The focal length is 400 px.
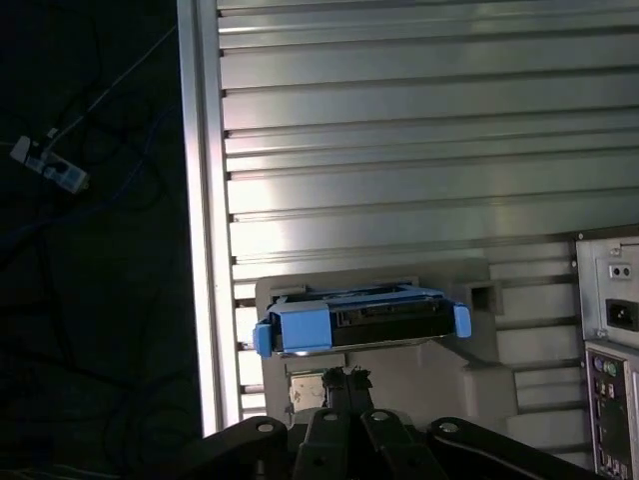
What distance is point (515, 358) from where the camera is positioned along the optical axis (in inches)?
14.46

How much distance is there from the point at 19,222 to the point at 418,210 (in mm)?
1211

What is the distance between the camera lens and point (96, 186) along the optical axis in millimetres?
1142

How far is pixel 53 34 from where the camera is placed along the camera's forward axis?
1159 millimetres

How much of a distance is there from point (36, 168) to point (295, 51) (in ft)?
3.515

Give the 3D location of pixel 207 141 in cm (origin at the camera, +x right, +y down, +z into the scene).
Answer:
(-10.7, -9.8, 37.5)

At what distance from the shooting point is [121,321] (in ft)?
3.717

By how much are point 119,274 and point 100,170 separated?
12.15 inches

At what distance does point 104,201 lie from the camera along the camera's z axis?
1142 mm

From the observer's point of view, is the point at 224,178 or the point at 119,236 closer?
the point at 224,178

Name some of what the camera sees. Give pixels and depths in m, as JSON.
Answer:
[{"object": "disk", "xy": [384, 317], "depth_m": 0.214}, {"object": "light grey holder", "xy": [468, 370], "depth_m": 0.227}]

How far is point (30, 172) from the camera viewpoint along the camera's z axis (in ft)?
3.699

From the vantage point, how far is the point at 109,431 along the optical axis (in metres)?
1.128

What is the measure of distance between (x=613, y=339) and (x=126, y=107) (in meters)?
1.262

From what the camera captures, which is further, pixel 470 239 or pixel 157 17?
pixel 157 17

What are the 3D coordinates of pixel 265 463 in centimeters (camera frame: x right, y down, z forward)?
(-1.4, 5.7, 10.3)

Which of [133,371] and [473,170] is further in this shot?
[133,371]

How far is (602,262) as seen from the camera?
349 mm
